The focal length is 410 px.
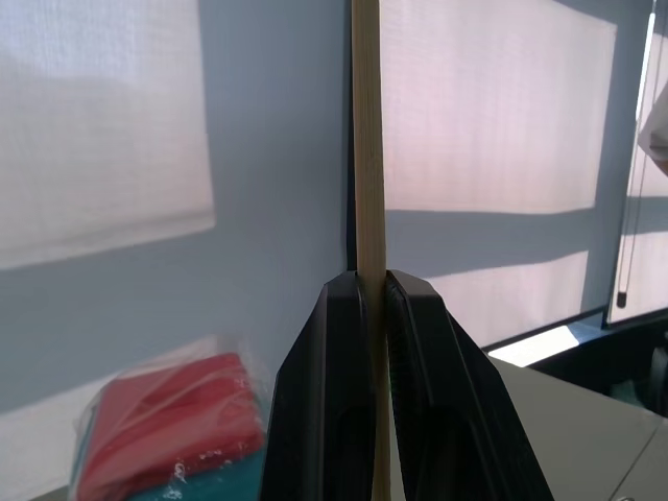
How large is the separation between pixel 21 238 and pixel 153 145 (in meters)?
0.237

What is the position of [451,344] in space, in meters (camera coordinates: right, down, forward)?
(0.020, 0.015, 0.069)

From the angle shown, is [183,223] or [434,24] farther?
[434,24]

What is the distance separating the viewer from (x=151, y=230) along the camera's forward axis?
0.706 m

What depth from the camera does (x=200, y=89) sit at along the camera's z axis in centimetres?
70.4

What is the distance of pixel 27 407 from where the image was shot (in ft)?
2.073

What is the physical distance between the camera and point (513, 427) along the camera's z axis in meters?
0.061

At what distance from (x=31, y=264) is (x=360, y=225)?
0.681 m

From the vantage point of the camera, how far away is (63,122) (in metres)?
0.605

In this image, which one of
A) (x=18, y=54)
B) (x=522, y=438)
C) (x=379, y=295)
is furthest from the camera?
(x=18, y=54)

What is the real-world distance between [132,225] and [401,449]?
709mm

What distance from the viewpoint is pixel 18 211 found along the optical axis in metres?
0.590

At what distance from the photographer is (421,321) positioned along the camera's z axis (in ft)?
0.239

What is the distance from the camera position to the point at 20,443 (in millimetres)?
636

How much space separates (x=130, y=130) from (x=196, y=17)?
21.8 cm

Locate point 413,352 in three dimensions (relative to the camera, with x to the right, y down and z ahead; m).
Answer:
(0.013, 0.016, 0.068)

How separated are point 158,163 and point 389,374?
27.59 inches

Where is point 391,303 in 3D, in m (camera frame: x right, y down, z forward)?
(0.012, 0.010, 0.086)

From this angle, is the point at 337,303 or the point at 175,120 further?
the point at 175,120

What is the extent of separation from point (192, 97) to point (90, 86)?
15.2 cm

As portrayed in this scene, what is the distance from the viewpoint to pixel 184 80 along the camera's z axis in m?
0.687

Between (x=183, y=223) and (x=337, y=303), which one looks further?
(x=183, y=223)

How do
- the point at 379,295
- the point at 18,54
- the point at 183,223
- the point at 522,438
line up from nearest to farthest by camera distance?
the point at 522,438 < the point at 379,295 < the point at 18,54 < the point at 183,223
